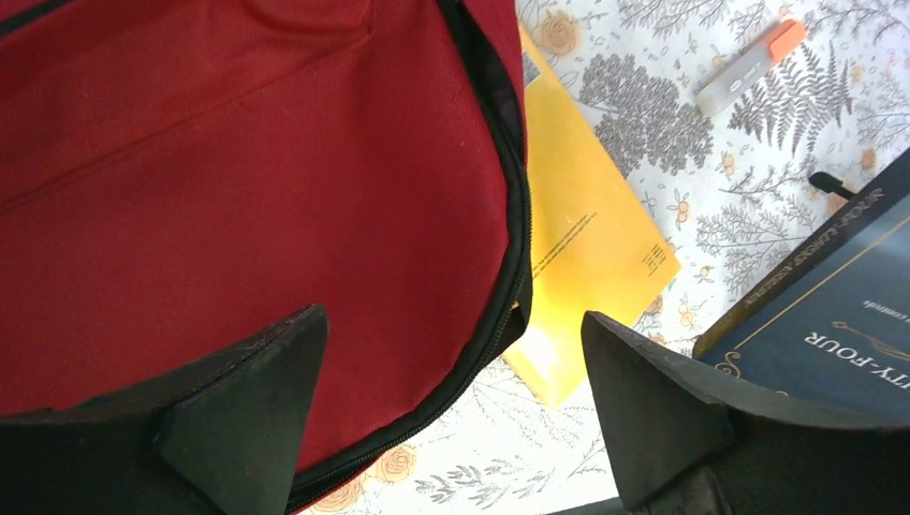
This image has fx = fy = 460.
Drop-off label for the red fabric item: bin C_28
[request] Give the along-axis distance from the fingertip plane to the point seen at (x=585, y=246). Give it in mm. Tell me briefly.
[reply] Around 133 millimetres forward.
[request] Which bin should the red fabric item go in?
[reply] The red fabric item should go in bin C_28.
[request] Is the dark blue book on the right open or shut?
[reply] The book is shut.
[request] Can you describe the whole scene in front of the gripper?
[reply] A large red fabric item with a black zip fills the left side, partly covering a flat yellow item with small print. To the right are a dark blue book and a small pale object with an orange end, all on a white surface patterned with flowers and leaves. Two dark gripper fingers reach in from the bottom.
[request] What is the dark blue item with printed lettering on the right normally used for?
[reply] Reading
